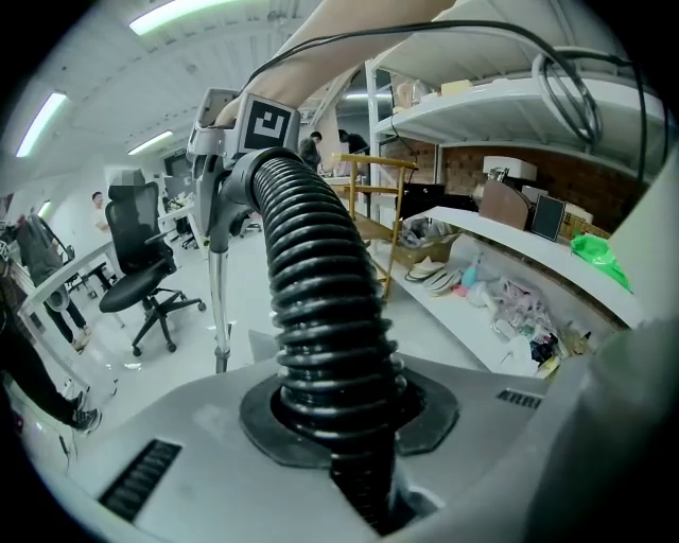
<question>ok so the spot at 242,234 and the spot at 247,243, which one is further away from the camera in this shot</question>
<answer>the spot at 242,234</answer>
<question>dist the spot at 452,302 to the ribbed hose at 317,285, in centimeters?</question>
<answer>roughly 83 cm</answer>
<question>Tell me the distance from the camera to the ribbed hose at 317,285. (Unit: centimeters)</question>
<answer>roughly 5 cm</answer>
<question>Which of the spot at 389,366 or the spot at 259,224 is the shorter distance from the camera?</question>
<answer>the spot at 389,366</answer>
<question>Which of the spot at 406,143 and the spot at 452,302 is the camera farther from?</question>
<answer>the spot at 406,143</answer>
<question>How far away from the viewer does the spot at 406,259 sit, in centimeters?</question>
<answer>roughly 94 cm</answer>
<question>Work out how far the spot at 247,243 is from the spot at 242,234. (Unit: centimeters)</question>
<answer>roughly 56 cm</answer>
